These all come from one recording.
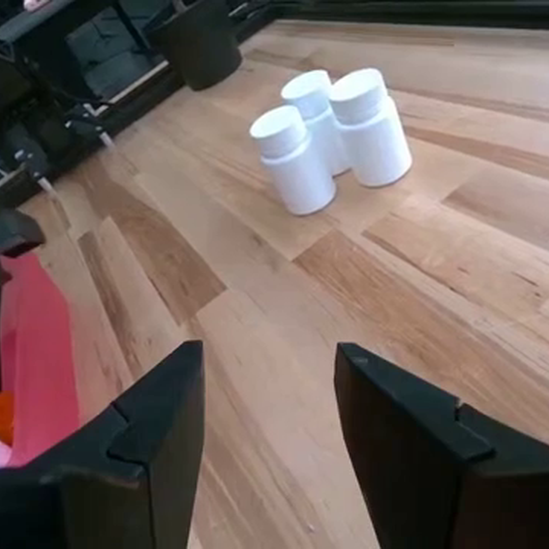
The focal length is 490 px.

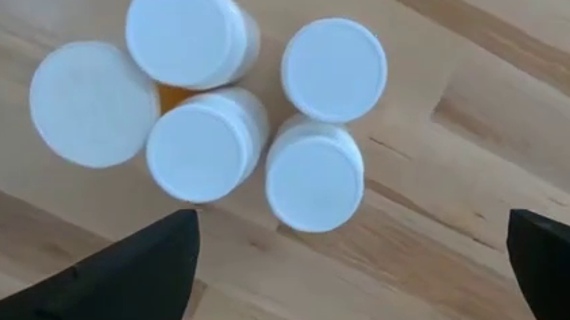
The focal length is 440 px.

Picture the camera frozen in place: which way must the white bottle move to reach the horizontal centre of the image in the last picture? right
